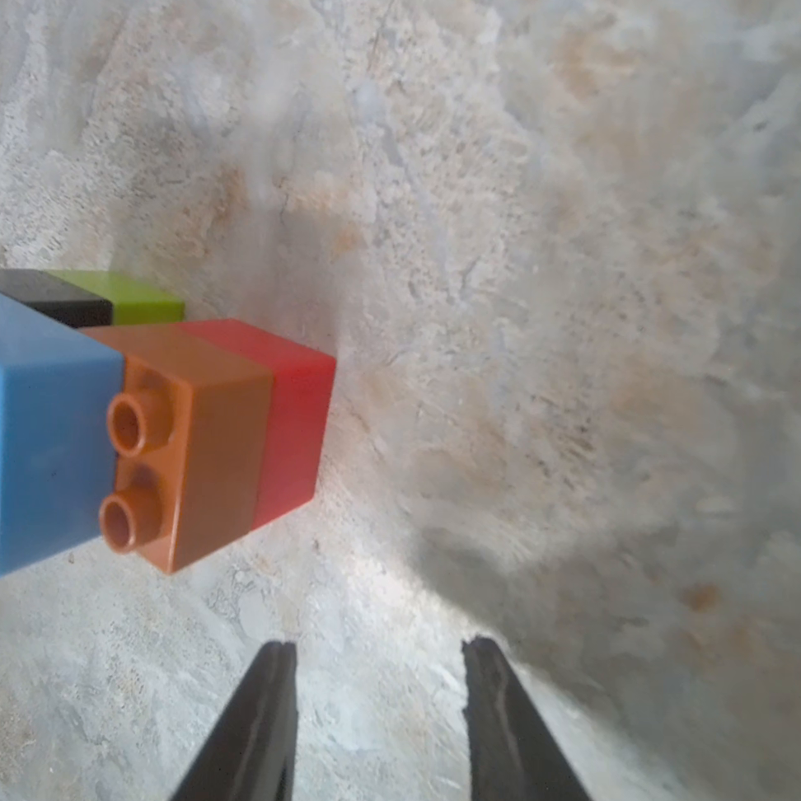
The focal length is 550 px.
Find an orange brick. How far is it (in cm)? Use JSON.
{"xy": [188, 414], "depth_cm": 9.1}
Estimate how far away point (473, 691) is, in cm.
9.2
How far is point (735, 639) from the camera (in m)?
0.086
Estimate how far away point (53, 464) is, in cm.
9.1
